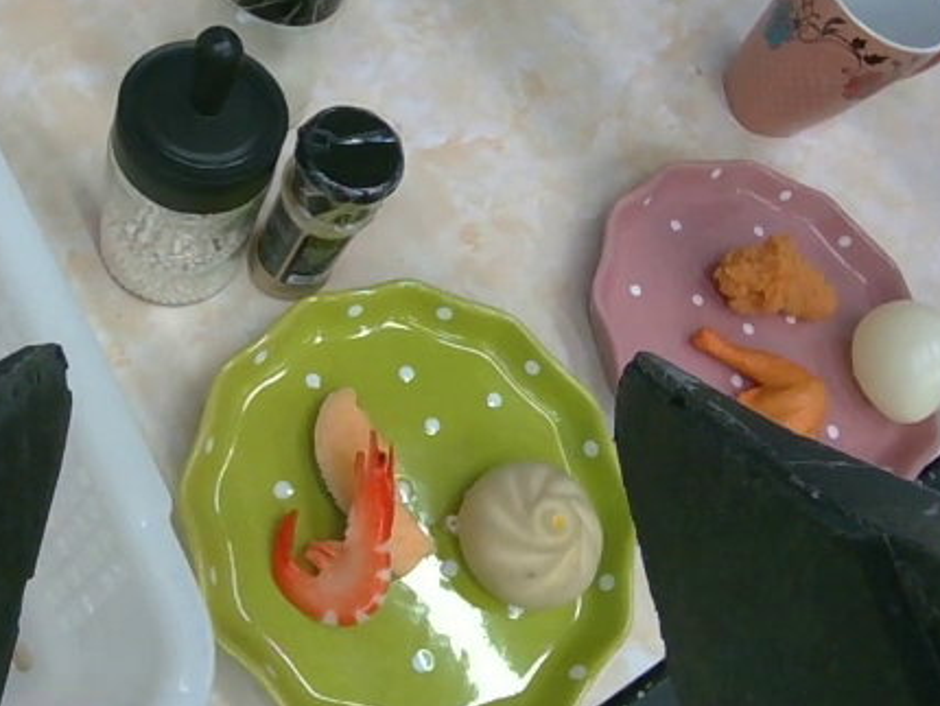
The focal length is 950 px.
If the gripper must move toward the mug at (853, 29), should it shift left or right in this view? right
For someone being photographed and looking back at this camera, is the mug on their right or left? left
